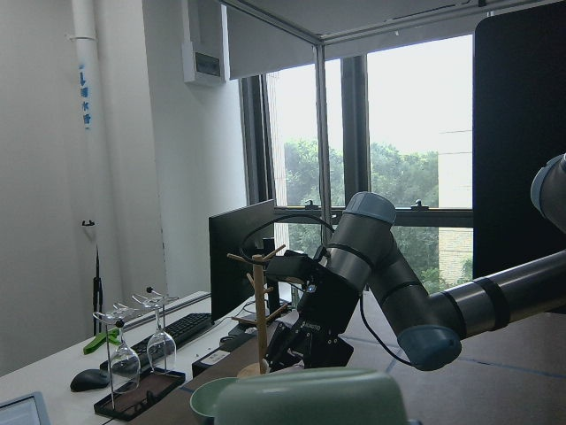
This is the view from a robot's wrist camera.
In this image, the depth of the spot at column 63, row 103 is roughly 2.64 m.
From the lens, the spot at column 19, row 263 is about 2.48 m away.
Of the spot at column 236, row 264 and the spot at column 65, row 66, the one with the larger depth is the spot at column 65, row 66.
